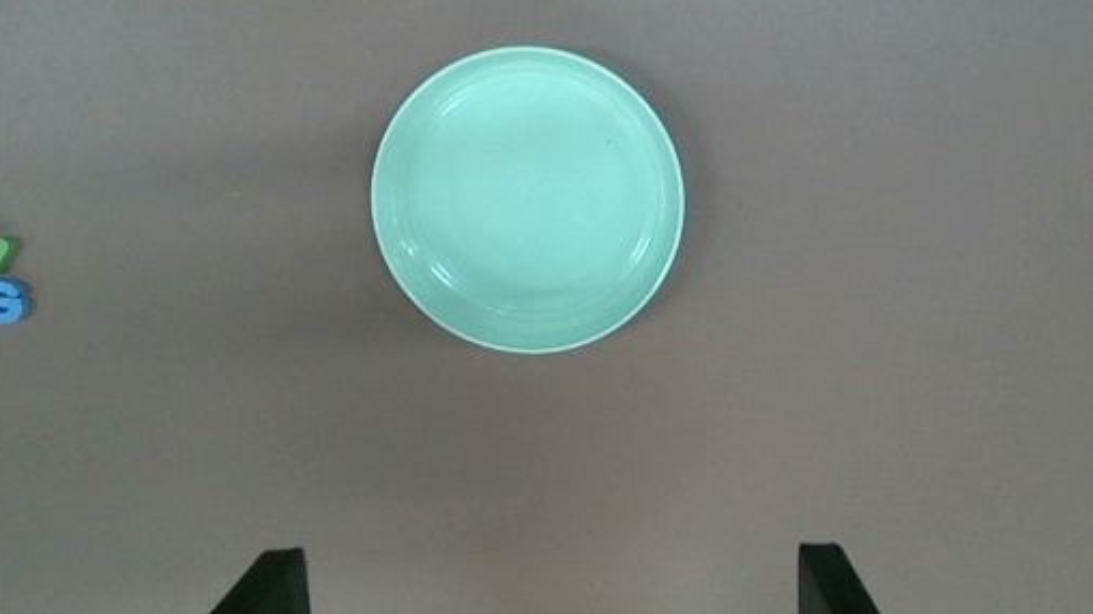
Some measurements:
width (the mint green plate at (529, 189)) (m) = 0.198
the mint green plate at (529, 189) depth (from camera) (m) = 0.547
